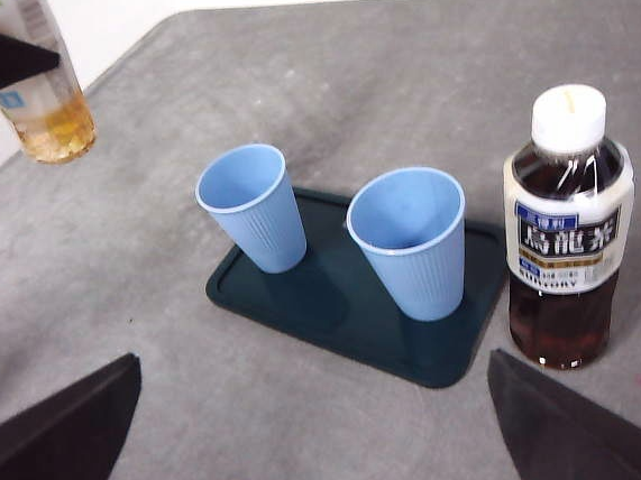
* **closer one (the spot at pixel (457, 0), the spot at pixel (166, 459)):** the spot at pixel (166, 459)
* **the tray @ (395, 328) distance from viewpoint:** 0.42 m
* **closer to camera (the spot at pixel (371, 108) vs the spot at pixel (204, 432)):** the spot at pixel (204, 432)
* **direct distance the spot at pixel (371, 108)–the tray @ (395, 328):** 0.31 m
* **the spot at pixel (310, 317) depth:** 0.45 m
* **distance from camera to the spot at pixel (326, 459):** 0.37 m
